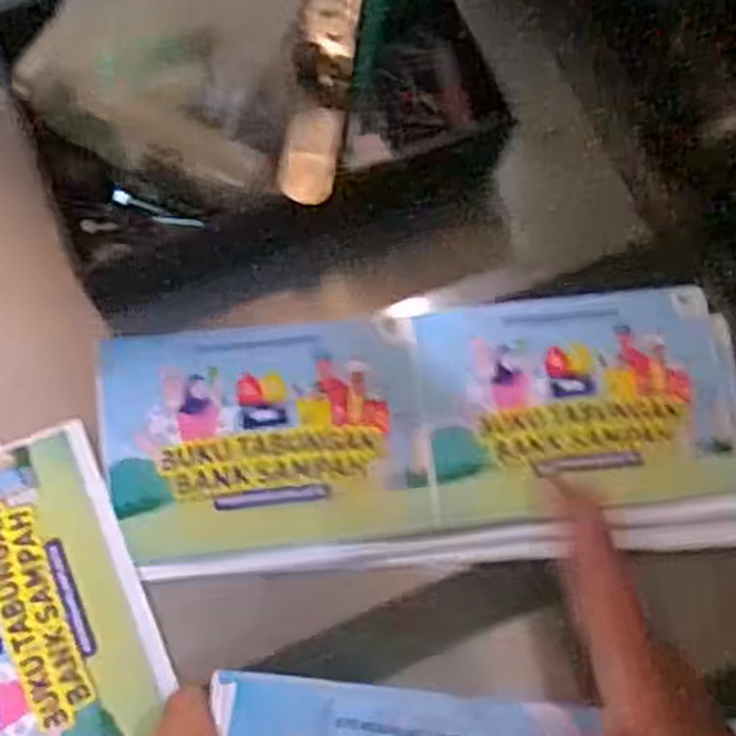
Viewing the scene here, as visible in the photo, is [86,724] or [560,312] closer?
[86,724]

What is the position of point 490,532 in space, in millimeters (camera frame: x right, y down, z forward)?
(59, 80, 429)

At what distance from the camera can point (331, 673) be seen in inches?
16.39

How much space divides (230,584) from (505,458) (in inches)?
5.70

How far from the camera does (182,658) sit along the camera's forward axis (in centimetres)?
40.2

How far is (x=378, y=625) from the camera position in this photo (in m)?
0.425

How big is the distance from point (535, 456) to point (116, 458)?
20.1 centimetres

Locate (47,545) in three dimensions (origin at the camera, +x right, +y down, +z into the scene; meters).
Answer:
(-0.148, 0.082, 0.406)

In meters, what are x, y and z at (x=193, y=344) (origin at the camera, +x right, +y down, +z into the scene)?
(-0.086, -0.011, 0.436)

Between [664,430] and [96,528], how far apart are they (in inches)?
10.99

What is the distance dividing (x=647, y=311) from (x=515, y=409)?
0.291 feet

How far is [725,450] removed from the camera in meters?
0.447

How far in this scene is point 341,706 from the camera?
377 millimetres

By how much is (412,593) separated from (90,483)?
0.530ft

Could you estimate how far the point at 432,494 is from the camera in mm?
426

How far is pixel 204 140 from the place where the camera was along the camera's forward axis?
42.1 cm

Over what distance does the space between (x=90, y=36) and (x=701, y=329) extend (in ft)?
1.070

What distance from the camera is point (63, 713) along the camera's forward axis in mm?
385

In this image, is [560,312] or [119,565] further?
[560,312]

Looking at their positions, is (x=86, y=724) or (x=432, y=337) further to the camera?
(x=432, y=337)

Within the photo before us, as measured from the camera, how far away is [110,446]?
418 mm
